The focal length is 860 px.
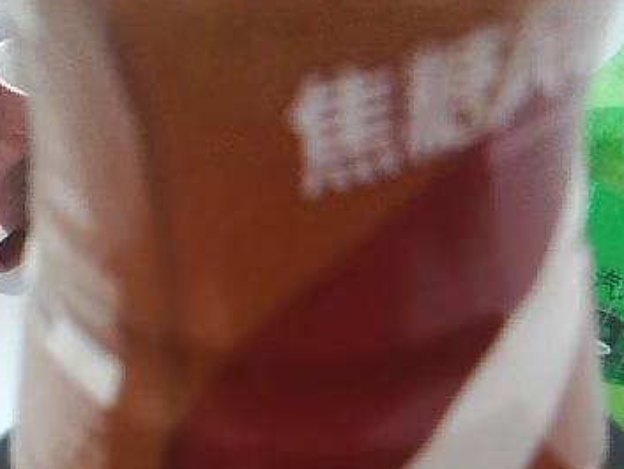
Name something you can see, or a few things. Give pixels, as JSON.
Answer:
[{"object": "brown-orange label", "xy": [319, 314]}]

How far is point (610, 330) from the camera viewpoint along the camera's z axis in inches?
8.57

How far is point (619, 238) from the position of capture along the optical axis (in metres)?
0.206

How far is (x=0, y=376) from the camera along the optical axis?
1.036ft

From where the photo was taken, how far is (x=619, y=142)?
0.202m
